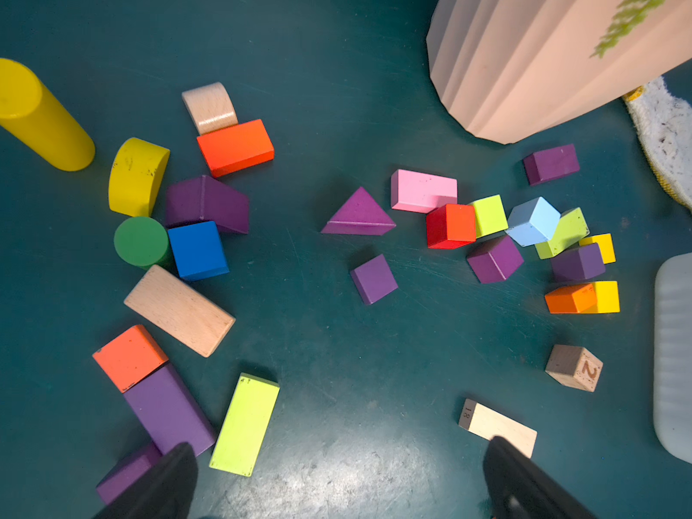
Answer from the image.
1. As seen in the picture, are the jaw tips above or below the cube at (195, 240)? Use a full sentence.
In the picture, the jaw tips are below the cube at (195, 240).
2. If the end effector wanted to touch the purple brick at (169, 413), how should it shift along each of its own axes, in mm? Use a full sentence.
The TCP reaches the purple brick at (169, 413) after a tool-frame translation of 111 millimeters left, 70 millimeters down and 72 millimeters forward.
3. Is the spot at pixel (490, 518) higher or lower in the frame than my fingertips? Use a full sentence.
The spot at pixel (490, 518) is lower in the frame.
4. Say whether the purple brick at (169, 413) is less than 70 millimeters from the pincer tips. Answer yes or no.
no
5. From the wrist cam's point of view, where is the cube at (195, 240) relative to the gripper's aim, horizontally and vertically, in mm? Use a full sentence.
In the wrist camera view, aligning the jaws with the cube at (195, 240) takes a move of 93 millimeters left and 25 millimeters up.
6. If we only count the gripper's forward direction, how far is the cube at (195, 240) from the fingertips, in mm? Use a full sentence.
The approach-axis offset between the TCP and the cube at (195, 240) is 118 millimeters.
